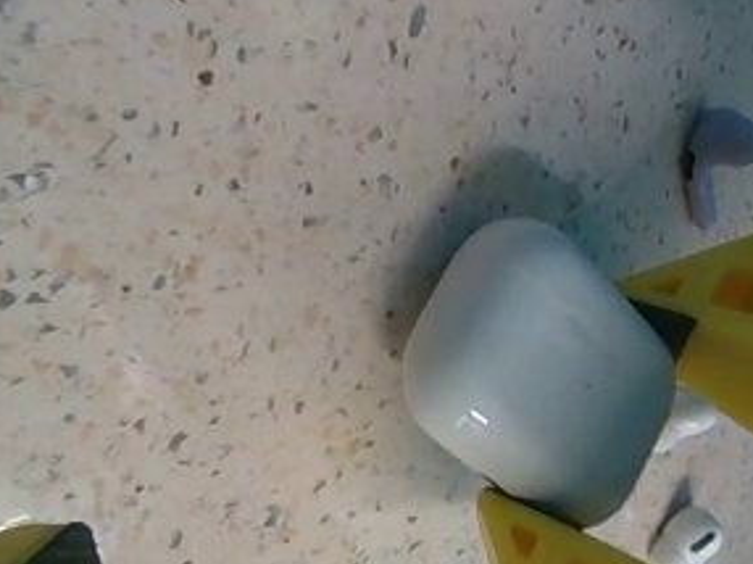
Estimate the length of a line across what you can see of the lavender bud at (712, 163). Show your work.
True span ~ 2.8 cm
Opposite edges: (688, 213), (738, 112)
Span in the image = sqrt((738 - 688)**2 + (213 - 112)**2) = 113 px
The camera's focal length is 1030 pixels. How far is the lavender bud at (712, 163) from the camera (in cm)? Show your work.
Depth = focal length * true span / span in the image = 1030 * 2.8 / 113 = 25.5 cm
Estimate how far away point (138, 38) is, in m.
0.14
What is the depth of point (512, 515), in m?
0.19
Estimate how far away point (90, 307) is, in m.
0.14
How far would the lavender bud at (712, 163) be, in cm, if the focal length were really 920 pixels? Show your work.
Depth = focal length * true span / span in the image = 920 * 2.8 / 113 = 22.8 cm
